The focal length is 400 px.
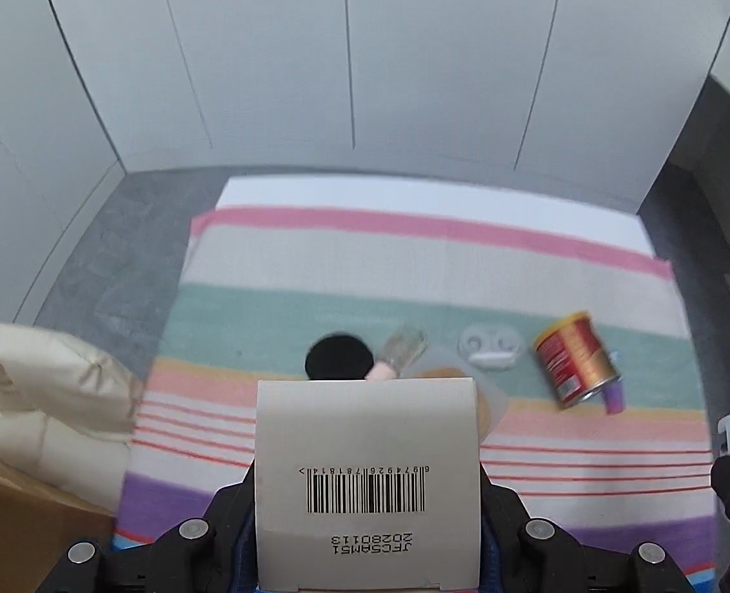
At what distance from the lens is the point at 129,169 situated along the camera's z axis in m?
1.295

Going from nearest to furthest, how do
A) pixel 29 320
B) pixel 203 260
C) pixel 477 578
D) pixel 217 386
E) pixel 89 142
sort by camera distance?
1. pixel 477 578
2. pixel 217 386
3. pixel 203 260
4. pixel 29 320
5. pixel 89 142

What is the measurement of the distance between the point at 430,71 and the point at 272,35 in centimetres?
41.1

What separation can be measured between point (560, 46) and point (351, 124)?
0.608m

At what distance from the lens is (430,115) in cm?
99.3

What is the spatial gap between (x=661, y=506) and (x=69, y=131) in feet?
5.310

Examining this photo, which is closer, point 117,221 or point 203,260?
point 203,260

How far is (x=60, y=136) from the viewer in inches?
36.50

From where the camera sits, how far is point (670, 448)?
10.69 inches

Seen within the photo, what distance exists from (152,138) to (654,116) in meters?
1.543

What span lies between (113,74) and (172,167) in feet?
1.431

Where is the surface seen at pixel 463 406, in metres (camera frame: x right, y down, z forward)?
(0.022, 0.024, 0.084)

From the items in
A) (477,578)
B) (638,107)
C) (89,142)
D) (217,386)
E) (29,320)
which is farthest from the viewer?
(89,142)

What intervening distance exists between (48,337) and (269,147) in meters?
1.025

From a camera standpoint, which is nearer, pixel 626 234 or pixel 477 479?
pixel 477 479

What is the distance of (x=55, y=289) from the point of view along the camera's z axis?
1.004 meters

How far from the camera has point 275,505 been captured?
0.247 feet

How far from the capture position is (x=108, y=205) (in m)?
1.204

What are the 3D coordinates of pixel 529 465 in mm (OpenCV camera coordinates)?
(133, 131, 276)

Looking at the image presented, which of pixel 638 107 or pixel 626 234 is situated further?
pixel 638 107

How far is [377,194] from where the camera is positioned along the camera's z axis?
45.1cm

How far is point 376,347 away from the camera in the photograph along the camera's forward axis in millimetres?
339

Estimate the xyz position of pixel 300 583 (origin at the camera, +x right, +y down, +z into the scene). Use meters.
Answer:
(-0.014, 0.061, 0.068)
